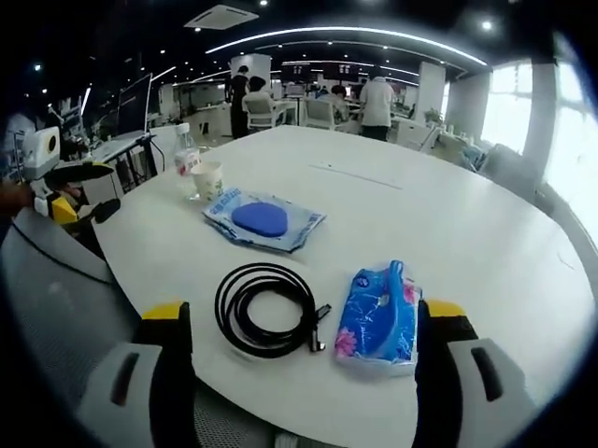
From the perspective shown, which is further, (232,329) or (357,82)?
(357,82)

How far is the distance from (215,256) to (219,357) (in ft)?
0.528

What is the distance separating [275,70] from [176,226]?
4.658 metres

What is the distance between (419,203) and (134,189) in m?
0.849

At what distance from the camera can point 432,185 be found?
55.1 cm

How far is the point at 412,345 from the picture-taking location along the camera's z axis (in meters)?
0.152

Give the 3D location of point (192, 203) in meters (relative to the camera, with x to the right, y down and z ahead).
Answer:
(-0.258, -0.040, 0.409)

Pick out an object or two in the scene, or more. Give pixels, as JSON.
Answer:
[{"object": "cable", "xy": [266, 308]}]

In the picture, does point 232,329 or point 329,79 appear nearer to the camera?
point 232,329

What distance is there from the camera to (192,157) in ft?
1.207

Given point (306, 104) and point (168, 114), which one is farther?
point (168, 114)

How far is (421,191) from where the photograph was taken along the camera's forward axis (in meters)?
0.506

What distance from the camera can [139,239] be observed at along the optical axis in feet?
0.977

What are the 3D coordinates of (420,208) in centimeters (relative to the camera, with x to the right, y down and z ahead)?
(29.1, -2.9, 42.7)

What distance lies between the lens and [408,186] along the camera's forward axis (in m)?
0.526

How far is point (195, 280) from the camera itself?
24.5 cm

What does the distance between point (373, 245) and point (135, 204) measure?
1.921ft

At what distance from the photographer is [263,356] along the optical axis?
148mm
